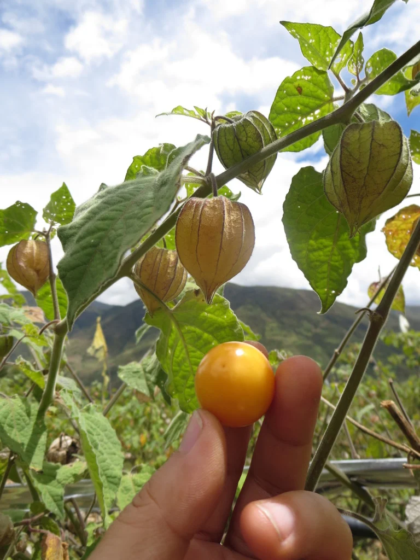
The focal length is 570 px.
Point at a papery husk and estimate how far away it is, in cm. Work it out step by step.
Position in the image: (214, 240)
Opposite edges: (210, 302), (217, 197)
Size in pixels = sqrt((217 - 210)**2 + (302 - 197)**2) = 105 px
True size ~ 4.5 cm
Depth = focal length * true size / size in pixels = 570 * 4.5 / 105 = 24.4 cm
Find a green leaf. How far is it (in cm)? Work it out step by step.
Position in the image: (115, 229)
Opposite edges: (64, 287), (199, 135)
Size in pixels = sqrt((199 - 64)**2 + (287 - 135)**2) = 203 px
True size ~ 6.6 cm
Depth = focal length * true size / size in pixels = 570 * 6.6 / 203 = 18.5 cm
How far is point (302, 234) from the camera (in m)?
0.29
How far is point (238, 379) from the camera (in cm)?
24.8
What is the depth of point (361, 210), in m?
0.24
